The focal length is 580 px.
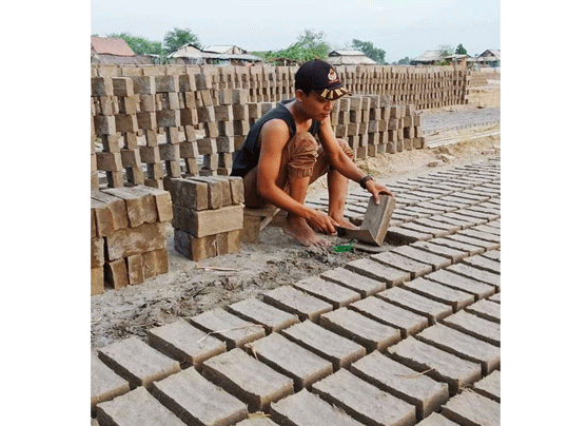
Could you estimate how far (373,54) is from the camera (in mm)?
62505

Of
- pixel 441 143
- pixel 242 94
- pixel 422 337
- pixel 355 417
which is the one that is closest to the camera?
pixel 355 417

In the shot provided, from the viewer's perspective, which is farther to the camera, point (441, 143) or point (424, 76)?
point (424, 76)

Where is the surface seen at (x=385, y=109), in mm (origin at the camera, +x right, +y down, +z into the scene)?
(1233, -1265, 7032)

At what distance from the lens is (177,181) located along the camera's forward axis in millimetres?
3476

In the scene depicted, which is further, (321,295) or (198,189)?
(198,189)

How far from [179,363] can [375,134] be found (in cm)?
524

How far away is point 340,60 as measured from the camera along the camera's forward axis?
30.1m

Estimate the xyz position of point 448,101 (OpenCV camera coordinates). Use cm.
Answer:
(532, -360, 1867)

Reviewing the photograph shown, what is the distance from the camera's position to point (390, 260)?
3262 millimetres

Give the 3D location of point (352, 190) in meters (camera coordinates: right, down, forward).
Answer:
(0.67, -0.22, 5.62)

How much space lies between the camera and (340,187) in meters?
4.07

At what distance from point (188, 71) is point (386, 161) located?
26.8ft

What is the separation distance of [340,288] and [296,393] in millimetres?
959

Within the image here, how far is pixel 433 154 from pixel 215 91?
11.0 ft

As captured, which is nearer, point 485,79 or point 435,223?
point 435,223

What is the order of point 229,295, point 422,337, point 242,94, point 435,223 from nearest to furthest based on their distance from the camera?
point 422,337 < point 229,295 < point 435,223 < point 242,94

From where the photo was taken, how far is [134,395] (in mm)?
1958

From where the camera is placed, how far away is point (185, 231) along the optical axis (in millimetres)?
3513

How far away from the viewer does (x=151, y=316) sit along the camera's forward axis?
2.70 m

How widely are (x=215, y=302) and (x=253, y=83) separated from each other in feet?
36.0

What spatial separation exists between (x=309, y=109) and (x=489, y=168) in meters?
3.72

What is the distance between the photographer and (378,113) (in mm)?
6915
